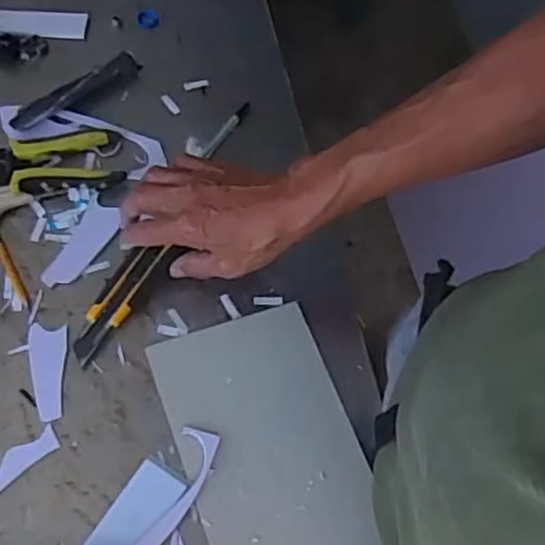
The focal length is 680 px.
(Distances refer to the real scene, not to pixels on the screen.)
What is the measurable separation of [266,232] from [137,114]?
245mm

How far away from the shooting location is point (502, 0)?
176.2 cm

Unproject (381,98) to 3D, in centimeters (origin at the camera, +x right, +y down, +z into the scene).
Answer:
(28.9, -46.7, 192.5)

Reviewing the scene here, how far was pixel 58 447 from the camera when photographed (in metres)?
0.517

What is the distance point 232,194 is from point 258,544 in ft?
0.863

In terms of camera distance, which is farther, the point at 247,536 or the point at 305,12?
the point at 305,12

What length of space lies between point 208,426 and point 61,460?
0.386 ft

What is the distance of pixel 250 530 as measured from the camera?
1.656 feet

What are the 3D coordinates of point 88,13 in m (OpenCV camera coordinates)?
(-0.194, -0.271, 0.725)

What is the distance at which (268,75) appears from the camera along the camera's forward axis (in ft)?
2.309

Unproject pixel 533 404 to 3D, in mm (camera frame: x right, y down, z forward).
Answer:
(114, 58, 308)

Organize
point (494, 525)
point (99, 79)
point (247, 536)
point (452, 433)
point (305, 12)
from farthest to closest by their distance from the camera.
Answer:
point (305, 12) > point (99, 79) > point (247, 536) > point (452, 433) > point (494, 525)

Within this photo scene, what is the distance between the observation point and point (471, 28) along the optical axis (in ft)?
5.969

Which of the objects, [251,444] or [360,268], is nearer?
[251,444]

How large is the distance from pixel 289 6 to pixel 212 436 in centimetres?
144.1

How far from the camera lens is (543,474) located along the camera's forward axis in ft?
0.955

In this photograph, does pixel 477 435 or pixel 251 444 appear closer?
pixel 477 435

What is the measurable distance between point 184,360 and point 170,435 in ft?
0.211

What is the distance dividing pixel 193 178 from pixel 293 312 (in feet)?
0.480

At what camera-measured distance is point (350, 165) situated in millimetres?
485

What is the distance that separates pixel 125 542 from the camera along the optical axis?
48.5 centimetres

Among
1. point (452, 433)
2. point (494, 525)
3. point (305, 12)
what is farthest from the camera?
point (305, 12)

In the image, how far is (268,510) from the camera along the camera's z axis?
1.680ft
